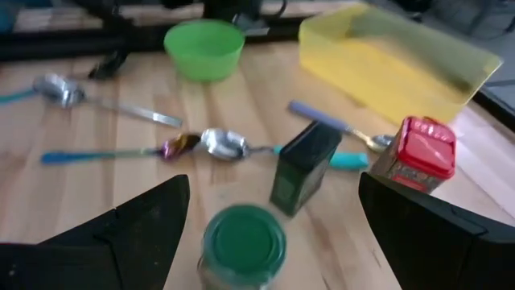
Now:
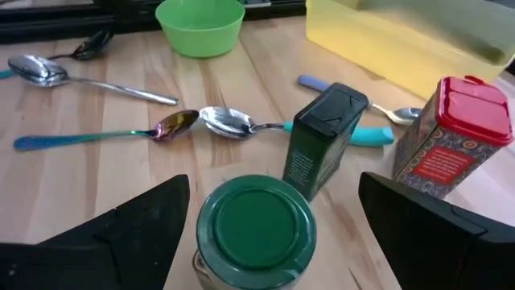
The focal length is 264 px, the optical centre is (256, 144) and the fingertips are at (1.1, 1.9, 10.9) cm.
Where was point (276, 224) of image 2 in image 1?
[259, 241]
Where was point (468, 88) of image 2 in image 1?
[425, 128]
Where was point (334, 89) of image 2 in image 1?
[313, 127]
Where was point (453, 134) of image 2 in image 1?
[408, 167]
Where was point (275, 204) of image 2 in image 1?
[258, 226]
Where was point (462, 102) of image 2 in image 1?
[417, 141]
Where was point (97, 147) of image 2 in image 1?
[112, 164]
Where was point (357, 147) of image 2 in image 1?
[337, 170]
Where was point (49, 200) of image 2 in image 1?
[72, 209]
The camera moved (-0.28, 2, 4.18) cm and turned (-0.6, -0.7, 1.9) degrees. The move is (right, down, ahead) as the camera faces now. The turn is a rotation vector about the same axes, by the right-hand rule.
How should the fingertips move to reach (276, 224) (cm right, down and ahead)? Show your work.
Match in image 1: (259, 241)
Lens distortion: small
With the camera's turn undone = (259, 241) rotated by (0.6, 0.7, -1.9) degrees = (265, 238)
Parallax in y = 238 - 224 = 14 px
Pixels from centre = 238 - 144 = 94 px
Depth = (focal length * move down - pixels from centre * move ahead) / parallax = (264 * 2 - 94 * 4.18) / 14 = (528 - 392.92) / 14 = 135.08 / 14 = 9.6 cm
Right of the camera = (x - centre x) * depth / focal length = (276 - 256) * 9.6 / 264 = 0.7 cm
Down from the camera = (y - centre y) * depth / focal length = (224 - 144) * 9.6 / 264 = 2.9 cm
Offset = (right, down, depth) - fingertips = (0.7, 2.9, 9.6) - (1.1, 1.9, 10.9) = (-0.4, 1.0, -1.3) cm
Is that point where the fingertips would close? yes
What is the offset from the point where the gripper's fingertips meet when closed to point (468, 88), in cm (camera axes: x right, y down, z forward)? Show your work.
Match in image 1: (425, 128)
Lens distortion: small
With the camera's turn undone = (425, 128) rotated by (0.6, 0.7, -1.9) degrees = (429, 119)
Parallax in x = 429 - 468 = -39 px
Pixels from centre = 429 - 256 = 173 px
Depth = (focal length * move right - pixels from centre * move ahead) / parallax = (264 * (-0.28) - 173 * 4.18) / (-39) = (-73.92 - 723.14) / (-39) = -797.06 / (-39) = 20.4 cm
Right of the camera ≈ 16.7 cm
Down from the camera ≈ -4.4 cm
Offset = (right, down, depth) - fingertips = (16.7, -4.4, 20.4) - (1.1, 1.9, 10.9) = (15.6, -6.3, 9.5) cm
Is that point where the fingertips would close? no
